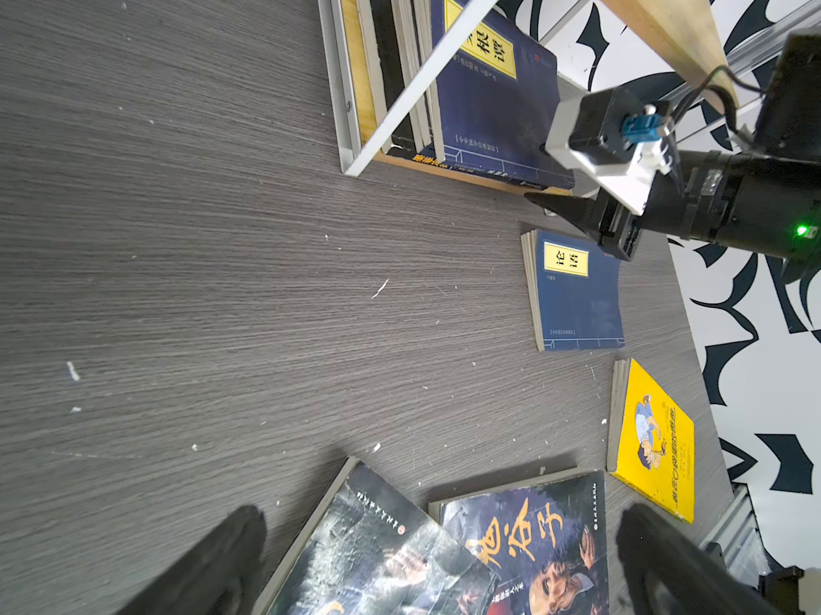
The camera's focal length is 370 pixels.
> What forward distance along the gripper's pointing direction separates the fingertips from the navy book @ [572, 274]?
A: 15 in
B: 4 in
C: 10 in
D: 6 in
A
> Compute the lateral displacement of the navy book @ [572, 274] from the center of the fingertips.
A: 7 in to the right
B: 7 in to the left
A
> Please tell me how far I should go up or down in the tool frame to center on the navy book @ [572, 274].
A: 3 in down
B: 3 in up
A
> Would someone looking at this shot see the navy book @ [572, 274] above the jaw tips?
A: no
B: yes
B
